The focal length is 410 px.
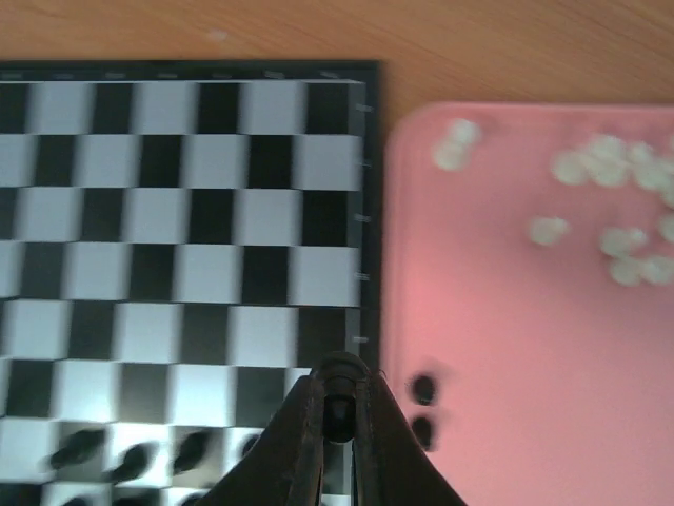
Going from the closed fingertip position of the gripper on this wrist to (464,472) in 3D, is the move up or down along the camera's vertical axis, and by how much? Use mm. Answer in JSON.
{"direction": "down", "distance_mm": 85}

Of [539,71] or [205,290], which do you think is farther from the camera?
[539,71]

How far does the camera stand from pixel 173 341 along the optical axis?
222mm

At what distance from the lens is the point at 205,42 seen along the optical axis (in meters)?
0.258

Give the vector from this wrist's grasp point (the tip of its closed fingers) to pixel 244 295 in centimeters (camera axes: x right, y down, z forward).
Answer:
(-5.1, -1.0, 12.9)

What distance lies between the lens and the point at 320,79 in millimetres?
238

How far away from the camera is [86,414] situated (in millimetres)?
219

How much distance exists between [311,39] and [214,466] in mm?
252

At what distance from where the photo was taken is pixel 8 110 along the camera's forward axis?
0.243m

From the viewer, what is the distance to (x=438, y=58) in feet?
0.818

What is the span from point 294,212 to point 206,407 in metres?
0.114

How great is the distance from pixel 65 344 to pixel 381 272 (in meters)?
0.178

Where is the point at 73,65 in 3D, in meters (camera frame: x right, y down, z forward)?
(-0.159, -0.112, 0.246)

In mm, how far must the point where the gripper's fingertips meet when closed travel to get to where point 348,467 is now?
140

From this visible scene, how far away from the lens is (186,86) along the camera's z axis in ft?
0.788

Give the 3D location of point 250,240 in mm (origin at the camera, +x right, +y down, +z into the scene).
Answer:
(-48, -6, 227)

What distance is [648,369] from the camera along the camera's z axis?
22.4 centimetres

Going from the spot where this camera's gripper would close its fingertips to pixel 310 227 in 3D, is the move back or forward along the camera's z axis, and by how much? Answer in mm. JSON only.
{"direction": "forward", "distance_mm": 132}

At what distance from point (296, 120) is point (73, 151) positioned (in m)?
0.132

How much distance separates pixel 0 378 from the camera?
0.733 feet

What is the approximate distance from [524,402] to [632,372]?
0.201 feet

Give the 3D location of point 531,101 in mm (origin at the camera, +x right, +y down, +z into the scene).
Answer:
(115, -90, 244)

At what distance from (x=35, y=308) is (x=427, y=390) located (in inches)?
8.72
